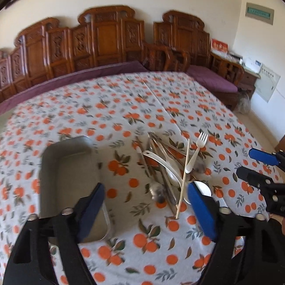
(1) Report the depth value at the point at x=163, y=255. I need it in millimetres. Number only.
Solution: 169
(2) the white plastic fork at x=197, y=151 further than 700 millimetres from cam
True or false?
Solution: False
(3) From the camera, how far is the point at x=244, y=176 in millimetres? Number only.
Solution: 136
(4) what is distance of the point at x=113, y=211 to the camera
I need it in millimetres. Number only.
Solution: 222
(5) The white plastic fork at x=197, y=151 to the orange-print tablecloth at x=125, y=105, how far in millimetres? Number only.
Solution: 275
